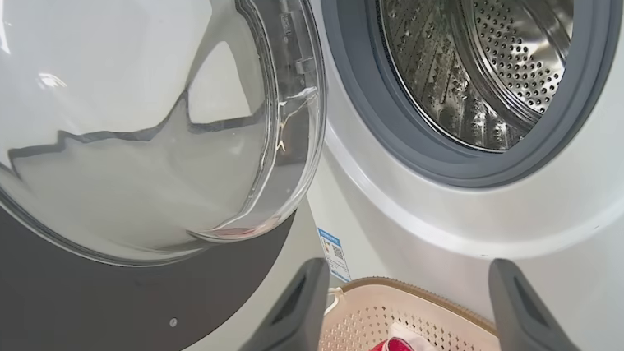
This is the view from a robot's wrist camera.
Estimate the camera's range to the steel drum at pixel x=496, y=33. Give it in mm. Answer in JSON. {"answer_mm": 608}
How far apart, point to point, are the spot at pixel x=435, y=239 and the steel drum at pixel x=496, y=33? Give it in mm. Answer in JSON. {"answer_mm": 368}
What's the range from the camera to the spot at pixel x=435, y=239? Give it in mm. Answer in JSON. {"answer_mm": 456}
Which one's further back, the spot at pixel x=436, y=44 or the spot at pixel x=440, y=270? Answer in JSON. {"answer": "spot at pixel x=436, y=44"}
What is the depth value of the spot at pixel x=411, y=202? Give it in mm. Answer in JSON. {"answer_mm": 484}
